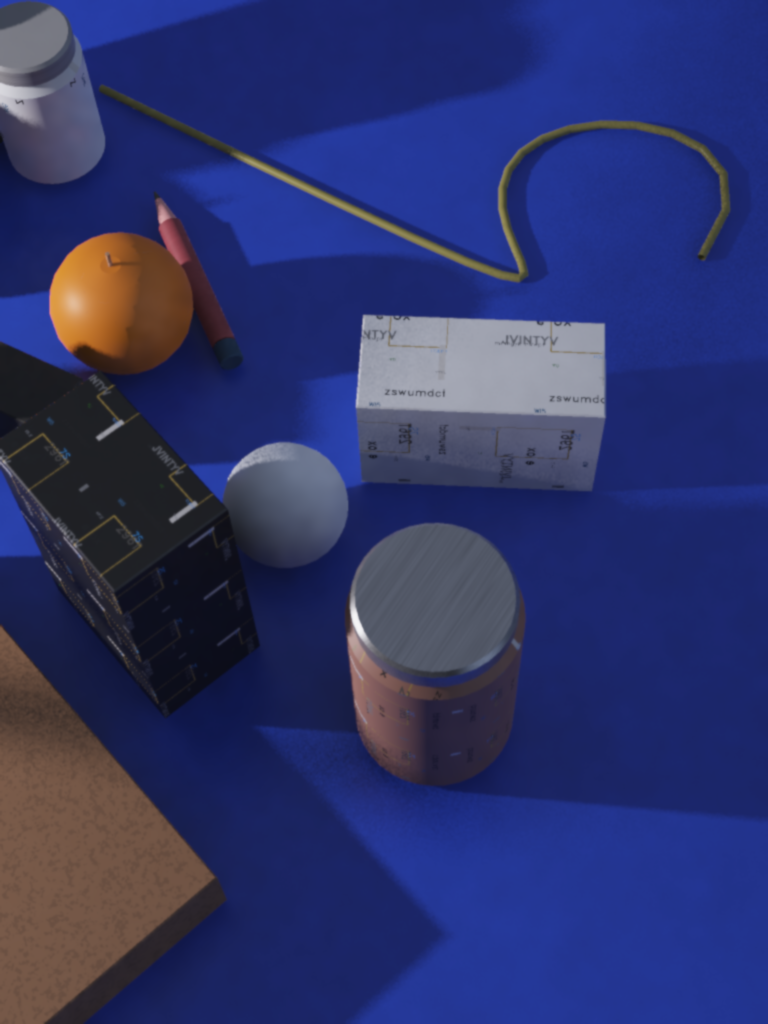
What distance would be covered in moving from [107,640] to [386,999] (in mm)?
229

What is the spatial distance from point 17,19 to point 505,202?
1.003 feet

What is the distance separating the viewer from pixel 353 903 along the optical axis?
31.32 inches

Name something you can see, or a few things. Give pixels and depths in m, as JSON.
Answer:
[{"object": "box", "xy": [480, 402], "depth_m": 0.833}]

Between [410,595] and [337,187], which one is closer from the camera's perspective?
[410,595]

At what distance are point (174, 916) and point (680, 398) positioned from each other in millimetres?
405

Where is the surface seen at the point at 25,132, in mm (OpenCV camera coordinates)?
(-213, -225, 961)

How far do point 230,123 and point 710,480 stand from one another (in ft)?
1.256

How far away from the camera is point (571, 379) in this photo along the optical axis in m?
0.838

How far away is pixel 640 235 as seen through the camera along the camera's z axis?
98.0cm

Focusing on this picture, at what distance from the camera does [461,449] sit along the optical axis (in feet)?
2.840

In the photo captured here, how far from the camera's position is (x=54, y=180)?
3.278 feet

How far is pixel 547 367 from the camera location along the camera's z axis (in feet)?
2.762

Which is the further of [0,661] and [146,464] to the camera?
[0,661]

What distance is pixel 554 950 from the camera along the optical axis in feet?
2.567

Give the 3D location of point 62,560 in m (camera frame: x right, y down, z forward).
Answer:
(-0.155, 0.023, 0.782)

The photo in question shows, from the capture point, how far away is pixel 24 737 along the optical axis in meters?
0.795

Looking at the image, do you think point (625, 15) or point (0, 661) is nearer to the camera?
point (0, 661)
